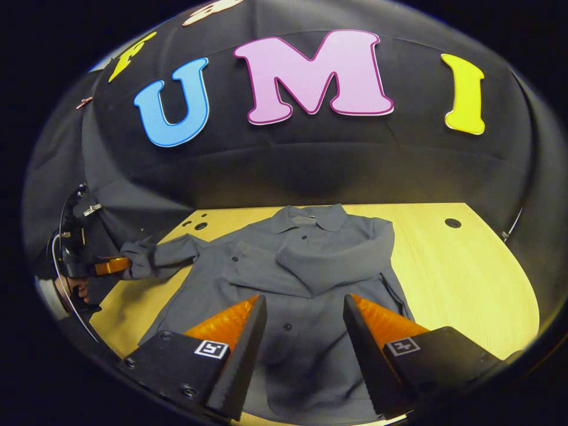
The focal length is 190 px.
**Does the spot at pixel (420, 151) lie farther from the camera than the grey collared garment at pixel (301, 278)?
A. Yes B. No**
A

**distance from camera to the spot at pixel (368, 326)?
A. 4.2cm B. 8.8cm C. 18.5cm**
B

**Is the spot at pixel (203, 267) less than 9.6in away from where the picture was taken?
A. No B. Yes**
A

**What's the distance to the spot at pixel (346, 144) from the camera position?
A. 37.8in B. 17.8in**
B

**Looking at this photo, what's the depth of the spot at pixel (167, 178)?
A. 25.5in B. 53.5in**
A

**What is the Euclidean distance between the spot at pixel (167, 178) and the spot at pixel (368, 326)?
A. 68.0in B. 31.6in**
B

